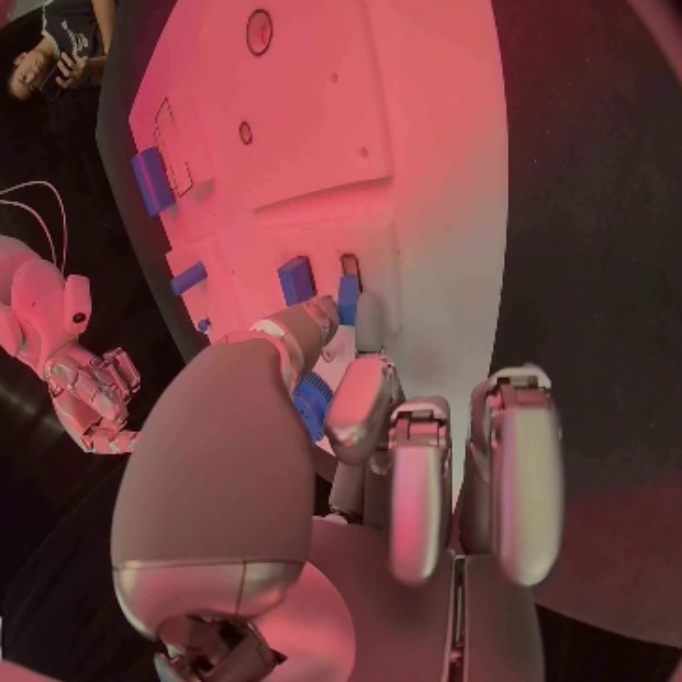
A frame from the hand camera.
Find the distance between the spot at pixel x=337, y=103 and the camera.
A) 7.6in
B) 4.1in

B

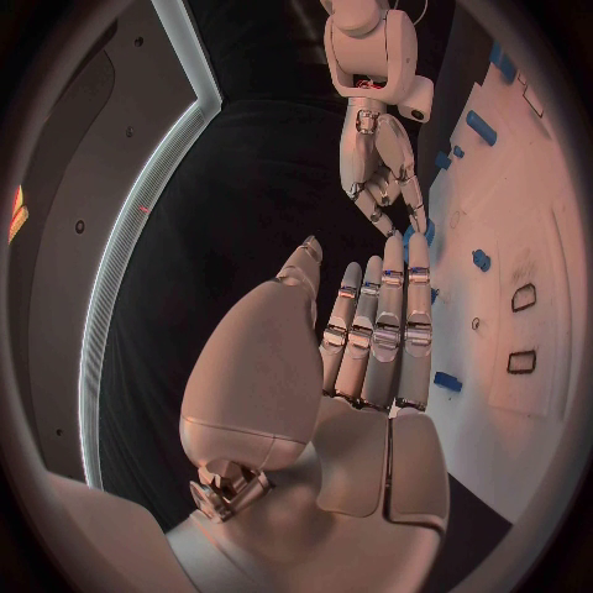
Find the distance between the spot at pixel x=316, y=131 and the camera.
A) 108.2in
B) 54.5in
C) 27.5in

C

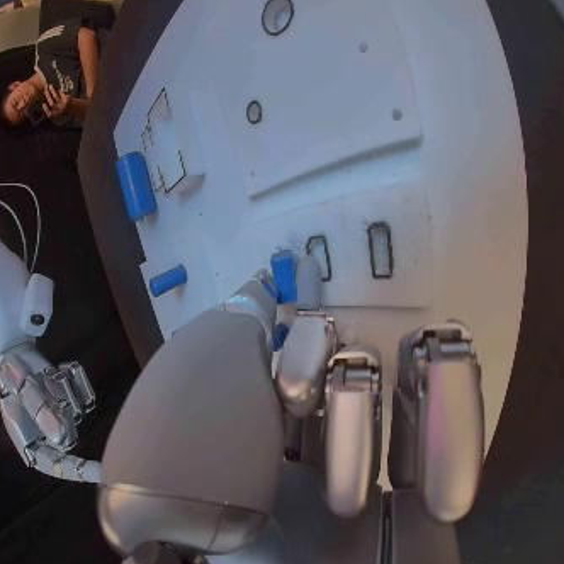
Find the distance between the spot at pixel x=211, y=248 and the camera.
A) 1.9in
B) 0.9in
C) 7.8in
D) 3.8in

C

